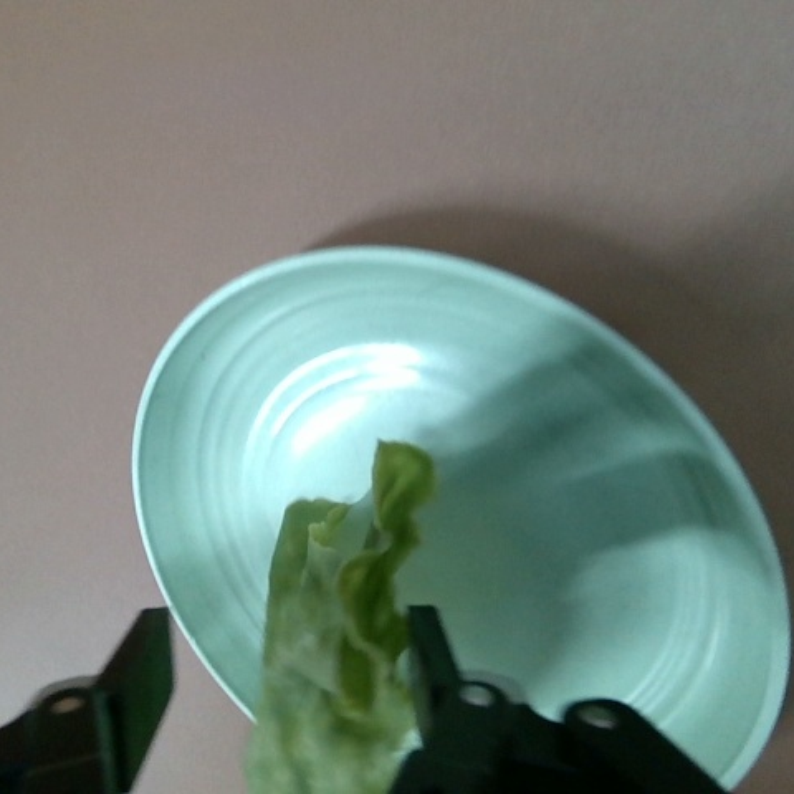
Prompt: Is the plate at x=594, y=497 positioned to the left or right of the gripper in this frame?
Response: right

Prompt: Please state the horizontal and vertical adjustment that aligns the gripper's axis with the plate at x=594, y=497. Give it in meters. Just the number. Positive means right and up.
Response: 0.080, 0.033

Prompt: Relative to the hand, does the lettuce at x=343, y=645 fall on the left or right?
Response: right

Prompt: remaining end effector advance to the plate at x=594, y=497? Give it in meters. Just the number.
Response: 0.008

